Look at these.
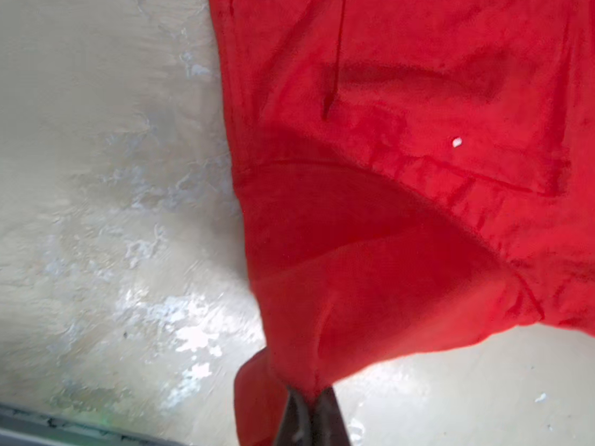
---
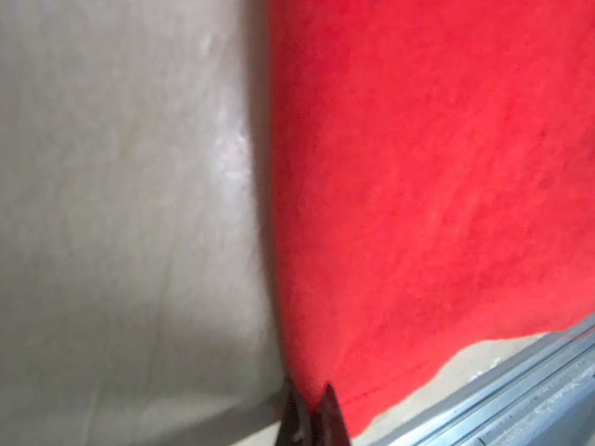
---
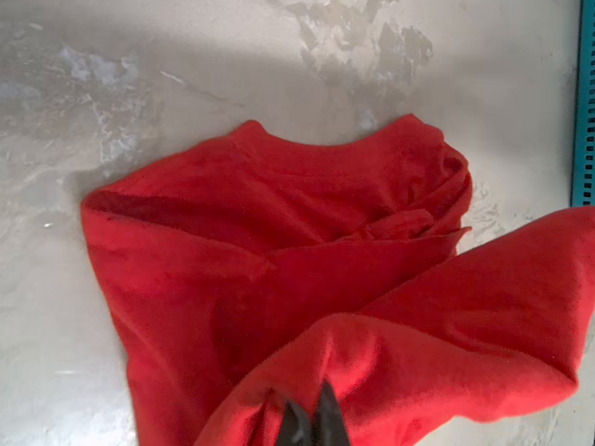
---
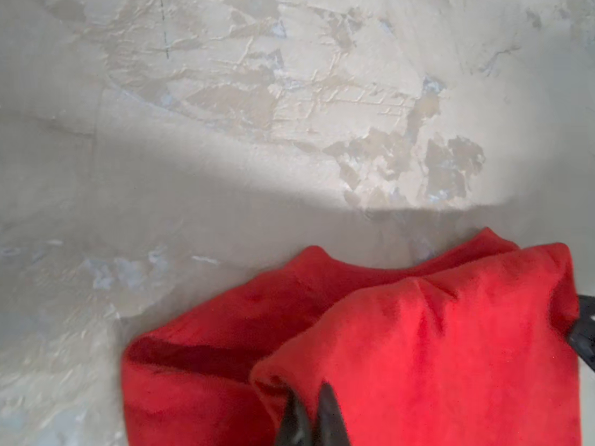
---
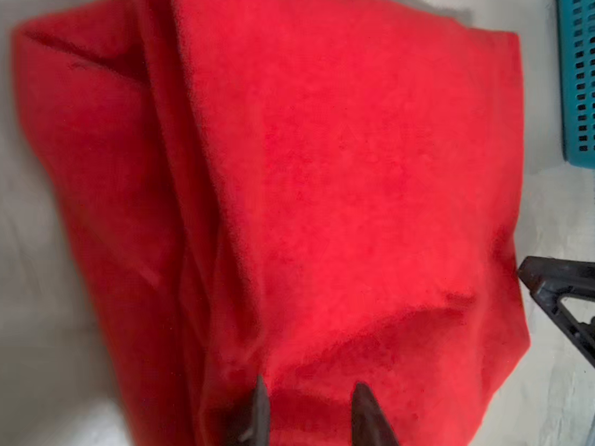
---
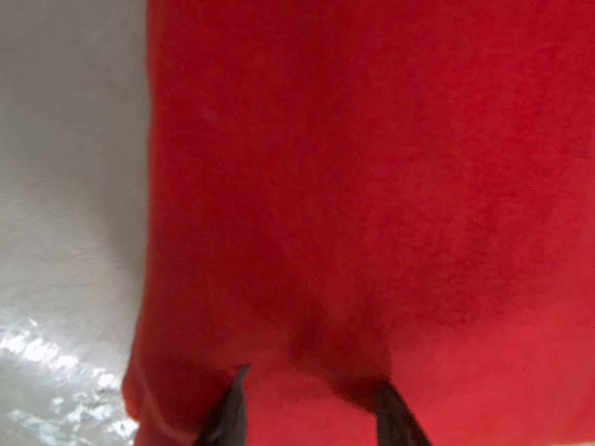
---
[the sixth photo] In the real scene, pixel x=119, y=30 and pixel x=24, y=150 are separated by 41 mm, point to point.
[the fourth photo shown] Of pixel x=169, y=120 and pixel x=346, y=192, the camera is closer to pixel x=169, y=120.
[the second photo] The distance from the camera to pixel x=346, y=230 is 73 mm.
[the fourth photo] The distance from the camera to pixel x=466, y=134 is 243 mm.
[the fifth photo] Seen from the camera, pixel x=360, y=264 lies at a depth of 129 mm.
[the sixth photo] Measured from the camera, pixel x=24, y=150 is 103 mm away.
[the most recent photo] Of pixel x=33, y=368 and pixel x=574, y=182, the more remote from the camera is pixel x=33, y=368.
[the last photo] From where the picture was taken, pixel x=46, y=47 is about 98 mm away.
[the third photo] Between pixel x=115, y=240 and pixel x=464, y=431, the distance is 365 mm.
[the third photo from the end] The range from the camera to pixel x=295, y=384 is 92 mm.
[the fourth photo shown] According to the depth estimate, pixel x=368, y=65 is 204 mm from the camera.
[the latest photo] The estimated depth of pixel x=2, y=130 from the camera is 100 mm.
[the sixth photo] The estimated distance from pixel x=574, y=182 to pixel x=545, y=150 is 14 mm.
